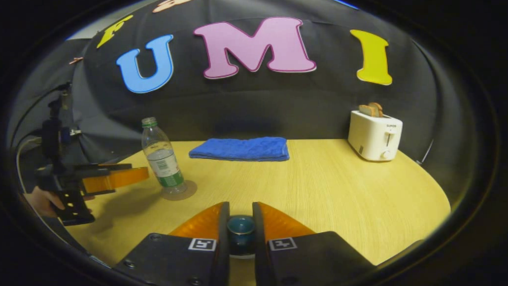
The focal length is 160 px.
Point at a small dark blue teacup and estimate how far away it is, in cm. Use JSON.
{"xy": [240, 227], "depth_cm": 10.5}
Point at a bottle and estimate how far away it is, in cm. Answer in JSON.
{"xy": [161, 158], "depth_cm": 31.5}
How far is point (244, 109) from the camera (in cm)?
60.8
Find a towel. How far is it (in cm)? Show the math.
Position in the image: (241, 149)
Endpoints: (192, 149), (287, 149)
Apparent span = 287 − 192 = 95 px
True span ≈ 37.6 cm
Depth = focal length × true span / apparent span = 160 × 37.6 / 95 = 63.3 cm
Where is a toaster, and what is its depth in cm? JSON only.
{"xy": [374, 135], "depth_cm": 34.6}
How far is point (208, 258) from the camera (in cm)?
5.6
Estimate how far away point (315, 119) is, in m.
0.57
